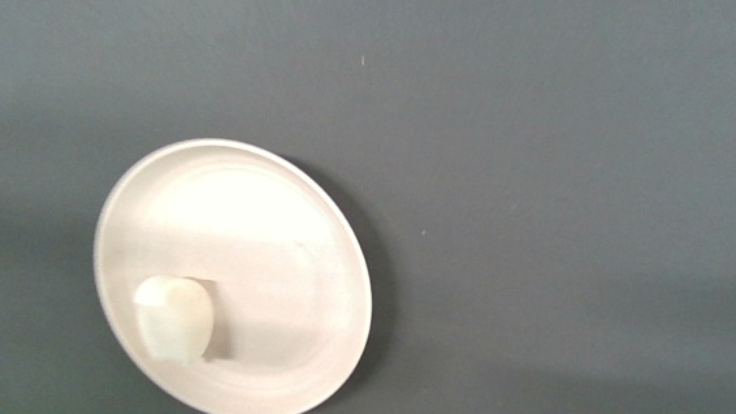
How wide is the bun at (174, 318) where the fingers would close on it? I'd say 5.1 centimetres.
